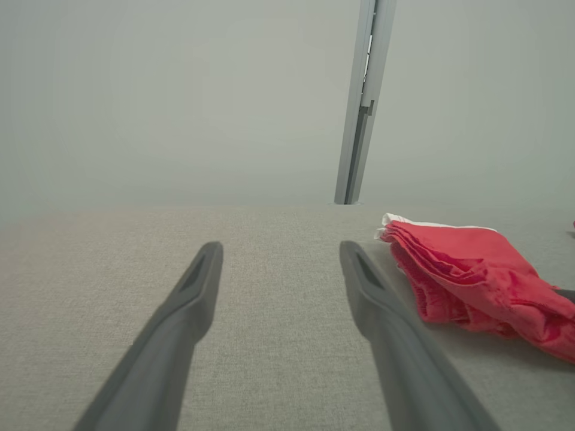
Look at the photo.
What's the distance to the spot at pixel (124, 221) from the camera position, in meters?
0.392
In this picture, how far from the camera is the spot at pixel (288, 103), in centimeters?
67.0
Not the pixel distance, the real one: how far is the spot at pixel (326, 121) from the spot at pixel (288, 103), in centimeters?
9.6
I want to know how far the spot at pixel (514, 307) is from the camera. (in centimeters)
19.0
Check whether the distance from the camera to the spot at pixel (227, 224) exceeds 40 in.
No.
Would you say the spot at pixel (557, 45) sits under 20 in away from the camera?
No.
